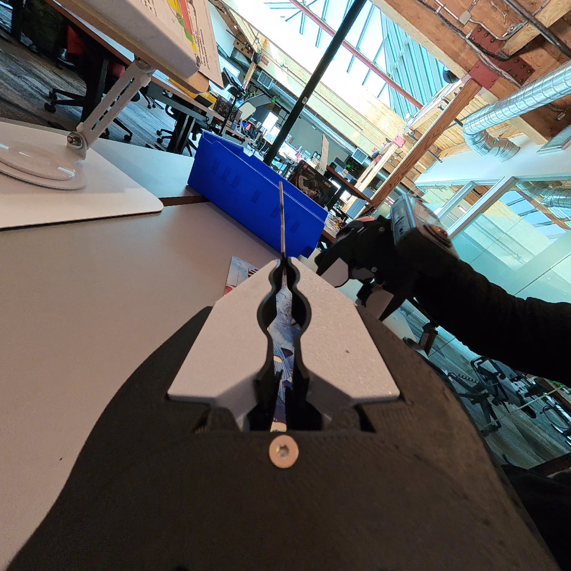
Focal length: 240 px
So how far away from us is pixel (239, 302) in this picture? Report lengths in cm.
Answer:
9.6cm
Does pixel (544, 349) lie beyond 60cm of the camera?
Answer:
No
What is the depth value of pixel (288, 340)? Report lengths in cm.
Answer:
28.5cm
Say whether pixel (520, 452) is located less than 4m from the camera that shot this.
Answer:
Yes
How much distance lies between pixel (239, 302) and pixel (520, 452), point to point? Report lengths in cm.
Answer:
378.7cm
